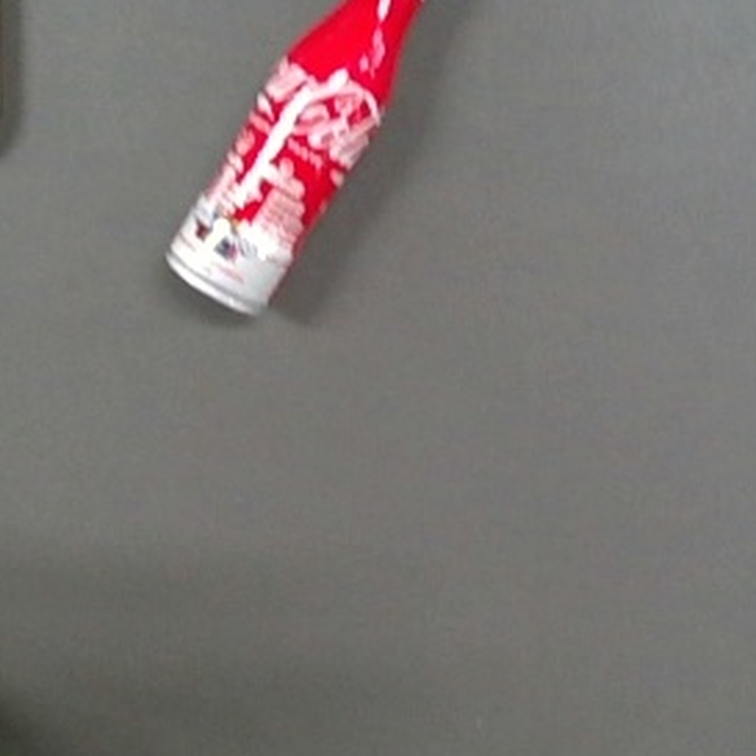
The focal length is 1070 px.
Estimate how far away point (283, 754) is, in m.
0.588
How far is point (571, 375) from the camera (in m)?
0.538
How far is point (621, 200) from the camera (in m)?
0.519
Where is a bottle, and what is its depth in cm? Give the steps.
Location: (317, 117)
Opposite edges: (266, 83), (365, 143)
Apparent size = sqrt((365 - 266)^2 + (143 - 83)^2) = 116 px
Real size ≈ 5.1 cm
Distance from the camera = focal length * real size / apparent size = 1070 * 5.1 / 116 = 47.0 cm
